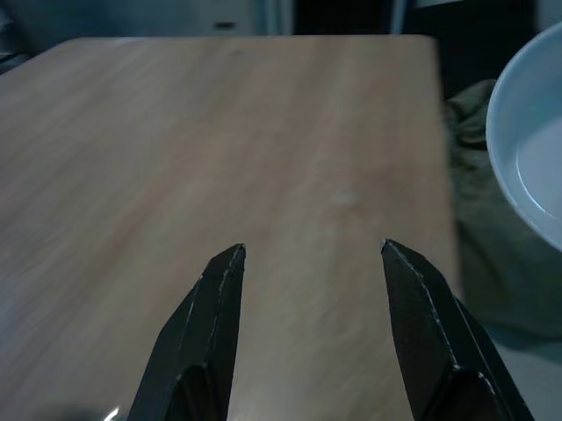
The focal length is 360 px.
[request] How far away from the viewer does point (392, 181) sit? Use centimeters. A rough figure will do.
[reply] 31 centimeters
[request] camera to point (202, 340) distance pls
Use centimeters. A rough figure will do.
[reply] 7 centimeters
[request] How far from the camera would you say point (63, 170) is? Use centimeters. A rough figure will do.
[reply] 38 centimeters
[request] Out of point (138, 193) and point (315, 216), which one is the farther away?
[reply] point (138, 193)
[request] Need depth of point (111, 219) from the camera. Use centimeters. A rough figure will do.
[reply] 31 centimeters
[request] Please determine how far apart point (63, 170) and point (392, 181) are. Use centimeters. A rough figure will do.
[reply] 33 centimeters
